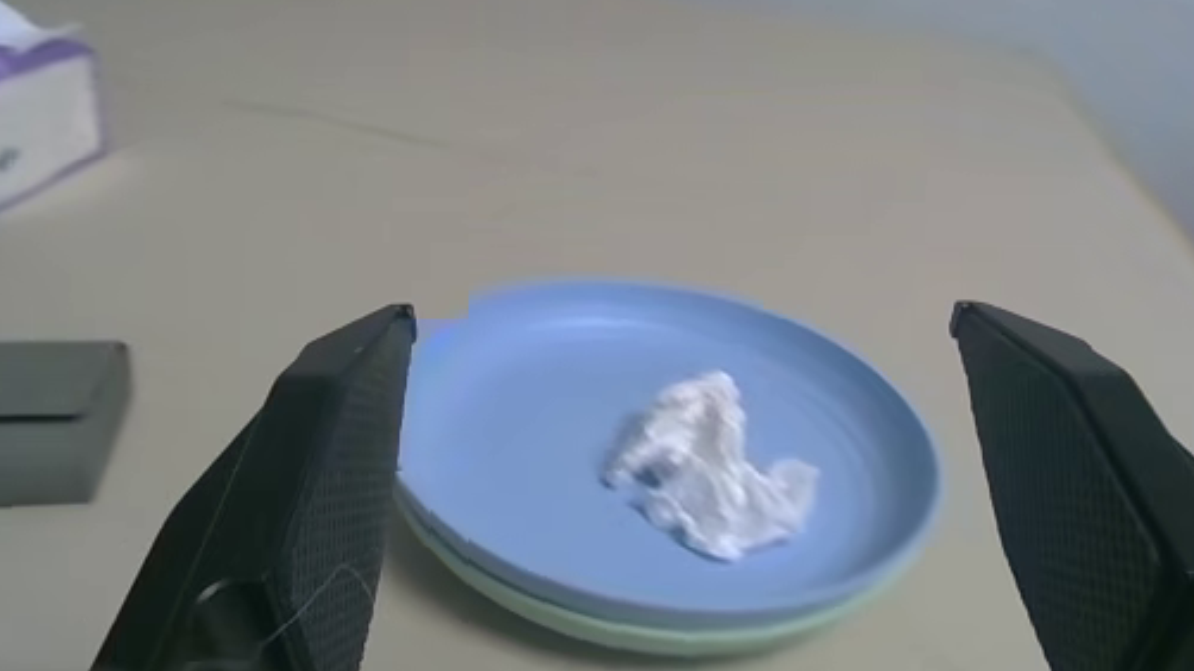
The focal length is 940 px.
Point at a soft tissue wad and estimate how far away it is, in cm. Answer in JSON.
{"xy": [707, 465], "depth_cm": 32.7}
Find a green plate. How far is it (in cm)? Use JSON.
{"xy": [648, 641], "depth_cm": 26.7}
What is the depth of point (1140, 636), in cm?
8.2
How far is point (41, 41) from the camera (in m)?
0.48
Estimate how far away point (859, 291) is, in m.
0.53
